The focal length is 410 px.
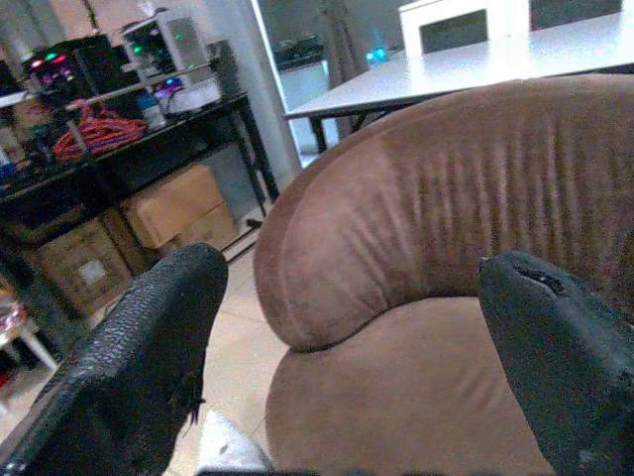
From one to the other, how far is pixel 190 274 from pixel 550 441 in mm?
75

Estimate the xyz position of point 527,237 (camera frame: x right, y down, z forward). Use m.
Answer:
(0.356, -0.003, 0.694)

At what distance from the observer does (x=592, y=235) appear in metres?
0.634

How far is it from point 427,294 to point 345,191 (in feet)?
0.893

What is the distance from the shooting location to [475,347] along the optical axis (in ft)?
2.149

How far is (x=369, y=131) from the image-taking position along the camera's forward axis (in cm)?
81.4

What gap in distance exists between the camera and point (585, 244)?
0.645 metres

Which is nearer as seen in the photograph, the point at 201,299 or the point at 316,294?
the point at 201,299

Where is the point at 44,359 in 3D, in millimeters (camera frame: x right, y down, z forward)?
(-1107, 477, 1584)

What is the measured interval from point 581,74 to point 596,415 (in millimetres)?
863

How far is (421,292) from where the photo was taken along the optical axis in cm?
82.1

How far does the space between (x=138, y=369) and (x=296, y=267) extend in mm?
654

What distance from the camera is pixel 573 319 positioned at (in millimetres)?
69

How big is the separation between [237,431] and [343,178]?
1.626ft

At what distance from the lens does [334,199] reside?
753 millimetres

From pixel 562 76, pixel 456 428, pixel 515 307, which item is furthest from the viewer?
pixel 562 76

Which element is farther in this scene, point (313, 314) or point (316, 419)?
point (313, 314)

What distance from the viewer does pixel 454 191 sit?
0.737m

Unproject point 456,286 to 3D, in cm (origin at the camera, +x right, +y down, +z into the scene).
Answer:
(26.4, 9.2, 79.0)

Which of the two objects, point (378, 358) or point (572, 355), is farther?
point (378, 358)

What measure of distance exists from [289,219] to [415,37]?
3.481ft

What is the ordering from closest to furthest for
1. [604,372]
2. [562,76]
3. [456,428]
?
[604,372], [456,428], [562,76]

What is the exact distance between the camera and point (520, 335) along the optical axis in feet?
0.268
